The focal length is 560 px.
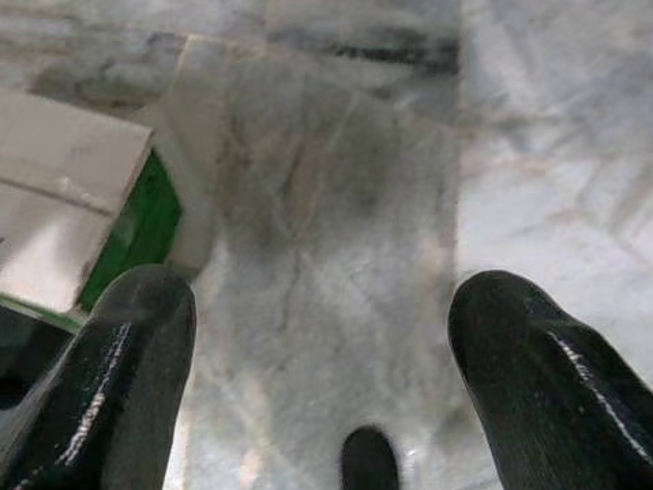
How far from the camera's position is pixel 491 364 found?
90 millimetres

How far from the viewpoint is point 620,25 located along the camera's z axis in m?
0.837

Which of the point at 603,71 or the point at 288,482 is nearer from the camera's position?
the point at 288,482

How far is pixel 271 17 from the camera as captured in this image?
797 millimetres

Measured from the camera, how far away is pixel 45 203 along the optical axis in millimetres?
544

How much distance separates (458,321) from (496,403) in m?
0.019

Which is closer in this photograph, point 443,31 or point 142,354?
point 142,354

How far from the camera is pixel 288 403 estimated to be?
0.676 meters

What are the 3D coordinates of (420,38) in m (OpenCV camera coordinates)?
(0.132, -0.291, 0.796)

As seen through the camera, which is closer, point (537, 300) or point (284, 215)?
point (537, 300)

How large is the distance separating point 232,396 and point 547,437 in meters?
0.644

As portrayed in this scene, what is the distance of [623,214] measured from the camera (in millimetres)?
745

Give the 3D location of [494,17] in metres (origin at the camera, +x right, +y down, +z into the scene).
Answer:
(0.239, -0.327, 0.814)

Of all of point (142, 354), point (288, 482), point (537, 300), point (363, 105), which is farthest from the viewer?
point (363, 105)

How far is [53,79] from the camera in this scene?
2.620 feet

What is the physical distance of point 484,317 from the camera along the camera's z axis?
0.094 meters

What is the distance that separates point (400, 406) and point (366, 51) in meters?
0.483

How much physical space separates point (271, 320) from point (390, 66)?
388mm

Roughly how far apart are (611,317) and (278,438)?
44.1 centimetres

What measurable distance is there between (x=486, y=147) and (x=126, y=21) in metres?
0.550

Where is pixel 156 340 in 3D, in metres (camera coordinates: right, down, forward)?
(-0.023, 0.013, 0.073)

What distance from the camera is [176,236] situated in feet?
2.365

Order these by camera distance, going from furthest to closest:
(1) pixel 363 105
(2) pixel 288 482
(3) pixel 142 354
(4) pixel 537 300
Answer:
1. (1) pixel 363 105
2. (2) pixel 288 482
3. (4) pixel 537 300
4. (3) pixel 142 354
